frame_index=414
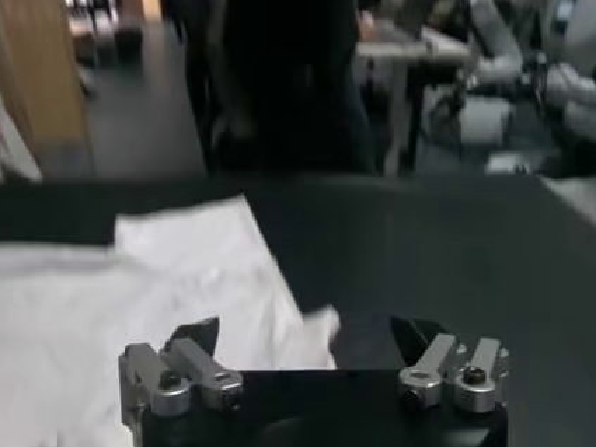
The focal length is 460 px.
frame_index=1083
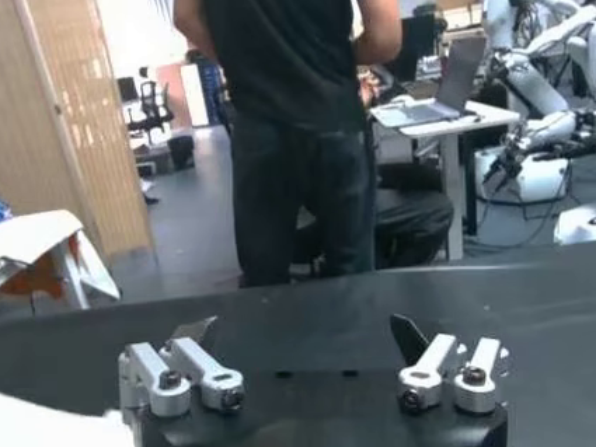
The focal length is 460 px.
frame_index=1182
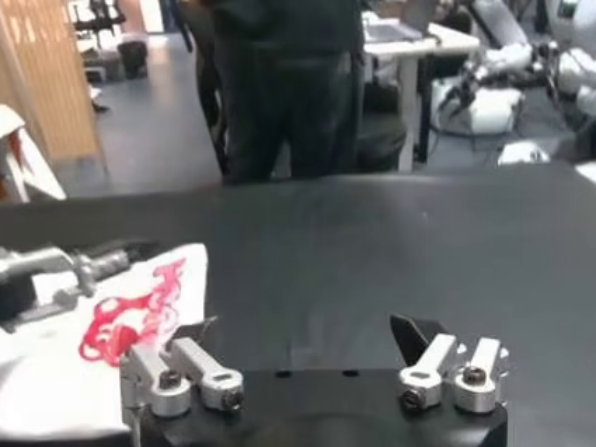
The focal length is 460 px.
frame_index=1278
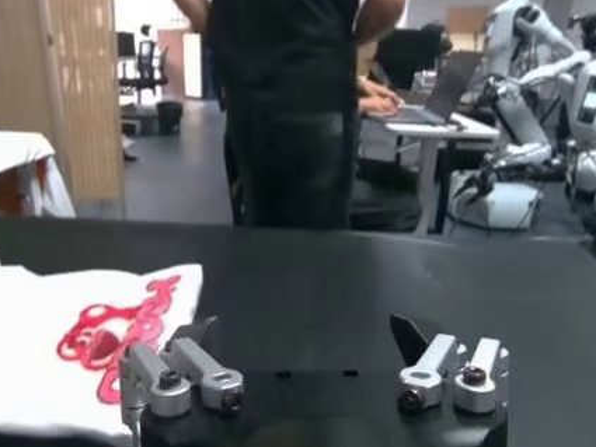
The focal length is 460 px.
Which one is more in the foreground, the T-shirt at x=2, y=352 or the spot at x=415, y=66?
the T-shirt at x=2, y=352
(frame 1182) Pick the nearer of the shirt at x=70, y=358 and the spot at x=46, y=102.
the shirt at x=70, y=358
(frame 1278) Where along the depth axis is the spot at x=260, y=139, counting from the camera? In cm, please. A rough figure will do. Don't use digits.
one hundred eleven centimetres
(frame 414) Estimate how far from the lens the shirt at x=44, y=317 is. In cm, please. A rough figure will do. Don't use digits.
forty-seven centimetres
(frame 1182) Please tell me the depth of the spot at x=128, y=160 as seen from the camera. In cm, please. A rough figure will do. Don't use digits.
two hundred ninety-three centimetres
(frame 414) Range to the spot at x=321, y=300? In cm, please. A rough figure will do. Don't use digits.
forty-nine centimetres
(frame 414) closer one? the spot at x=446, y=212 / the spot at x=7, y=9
the spot at x=446, y=212
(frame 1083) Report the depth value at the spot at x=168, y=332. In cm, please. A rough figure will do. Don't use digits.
sixty-one centimetres
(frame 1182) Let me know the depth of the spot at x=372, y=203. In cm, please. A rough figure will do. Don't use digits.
sixty-two centimetres
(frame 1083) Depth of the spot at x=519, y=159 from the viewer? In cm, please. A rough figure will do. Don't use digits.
one hundred eighty-five centimetres
